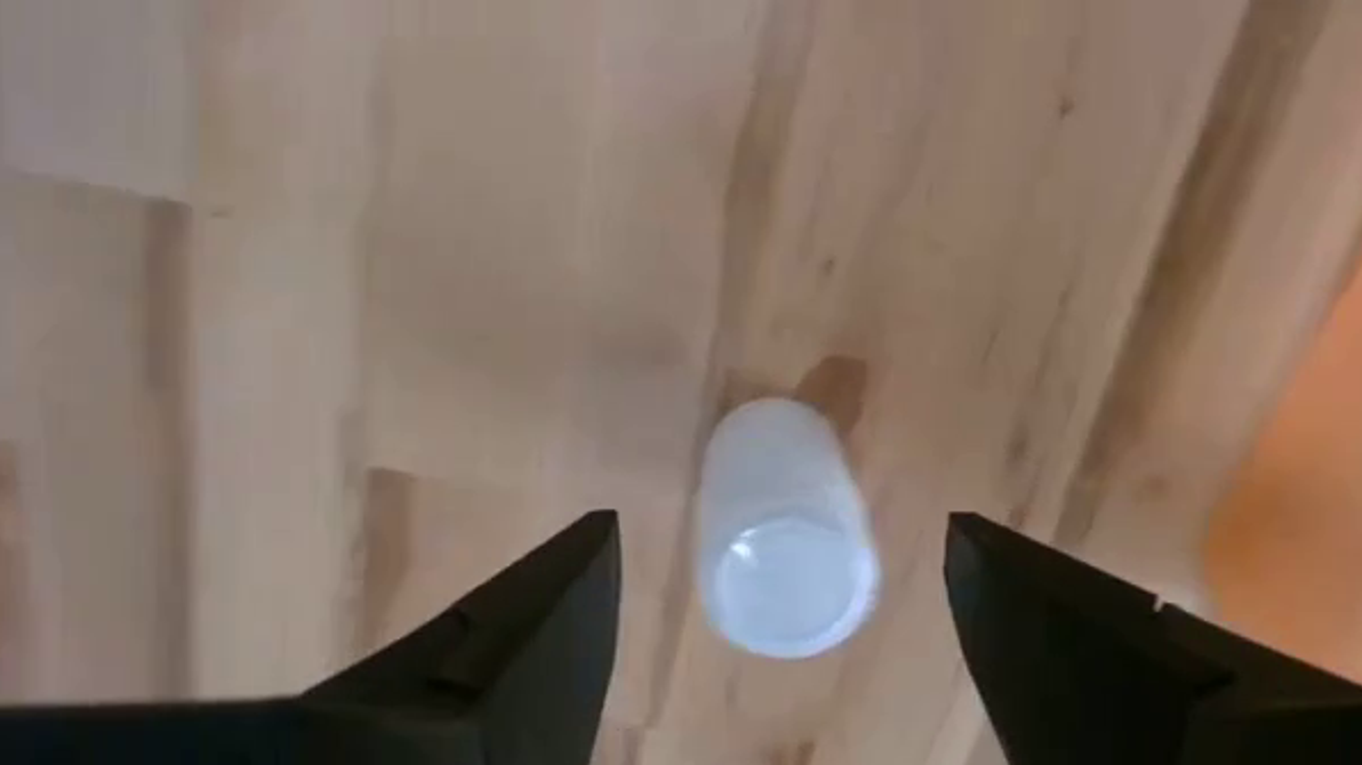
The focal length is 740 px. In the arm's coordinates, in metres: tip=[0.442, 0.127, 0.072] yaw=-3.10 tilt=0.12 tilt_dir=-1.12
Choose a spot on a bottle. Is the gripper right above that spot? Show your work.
Bottle: pixel (784, 556)
Going straight down, the gripper lands at: (787, 489)
Error right in the picture ≈ 0.000 m
Error up in the picture ≈ -0.010 m
Picture right, in the arm's axes = (cos(yaw), sin(yaw)) = (cos(-3.10), sin(-3.10)) = (-0.999, -0.042)
Picture up, in the arm's axes = (-sin(yaw), cos(yaw)) = (0.042, -0.999)
Move = error right × picture right + error up × picture up = 0.000 × (-0.999, -0.042) + (-0.010) × (0.042, -0.999) = (0.000, 0.010) m
Target = tip + move = (0.442, 0.127) + (0.000, 0.010) = (0.442, 0.137) m
Length of the move = √(0.000² + 0.010²) = 0.010 m
Lined up (within 0.02 m)? 0.010 < 0.02, so yes
